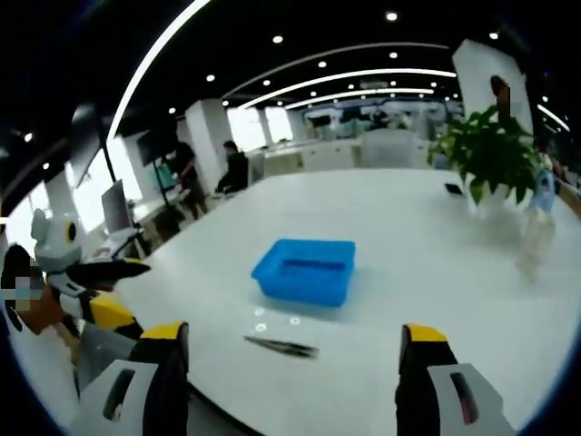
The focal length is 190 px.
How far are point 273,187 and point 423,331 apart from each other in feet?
3.341

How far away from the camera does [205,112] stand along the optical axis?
10.606ft

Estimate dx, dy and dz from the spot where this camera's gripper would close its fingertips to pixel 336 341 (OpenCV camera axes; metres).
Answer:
(0.058, 0.095, 0.114)

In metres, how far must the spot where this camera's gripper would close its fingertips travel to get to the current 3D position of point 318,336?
0.163

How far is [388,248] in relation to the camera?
1.279ft

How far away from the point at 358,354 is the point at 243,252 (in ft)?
1.288

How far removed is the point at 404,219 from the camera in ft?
1.544

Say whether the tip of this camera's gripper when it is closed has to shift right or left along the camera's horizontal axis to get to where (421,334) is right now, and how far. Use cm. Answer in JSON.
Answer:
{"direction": "right", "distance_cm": 6.4}

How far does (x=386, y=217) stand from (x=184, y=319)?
0.568 meters

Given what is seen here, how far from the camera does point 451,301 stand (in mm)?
224

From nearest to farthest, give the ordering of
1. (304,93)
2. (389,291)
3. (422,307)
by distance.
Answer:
(422,307)
(389,291)
(304,93)

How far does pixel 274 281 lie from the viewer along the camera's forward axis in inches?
12.89

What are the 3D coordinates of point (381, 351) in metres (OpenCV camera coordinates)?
(0.120, 0.161, 0.205)

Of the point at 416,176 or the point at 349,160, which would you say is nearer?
the point at 416,176

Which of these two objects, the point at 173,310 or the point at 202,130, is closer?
the point at 173,310

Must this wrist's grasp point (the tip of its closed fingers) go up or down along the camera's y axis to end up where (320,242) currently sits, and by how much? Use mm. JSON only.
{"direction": "up", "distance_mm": 40}

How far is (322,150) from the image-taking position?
2634 millimetres

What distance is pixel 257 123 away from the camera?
5.178 metres

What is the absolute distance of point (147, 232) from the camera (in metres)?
2.433

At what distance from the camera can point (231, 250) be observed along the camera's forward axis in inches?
21.25

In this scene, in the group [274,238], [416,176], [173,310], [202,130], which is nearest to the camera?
[173,310]

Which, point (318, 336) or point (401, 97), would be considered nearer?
point (318, 336)

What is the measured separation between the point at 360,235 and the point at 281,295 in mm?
247

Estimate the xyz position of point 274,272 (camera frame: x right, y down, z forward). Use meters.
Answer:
(-0.039, 0.085, 0.397)

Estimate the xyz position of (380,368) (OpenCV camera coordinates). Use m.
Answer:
(0.113, 0.175, 0.183)

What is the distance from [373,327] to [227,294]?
290mm

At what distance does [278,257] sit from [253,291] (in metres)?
0.089
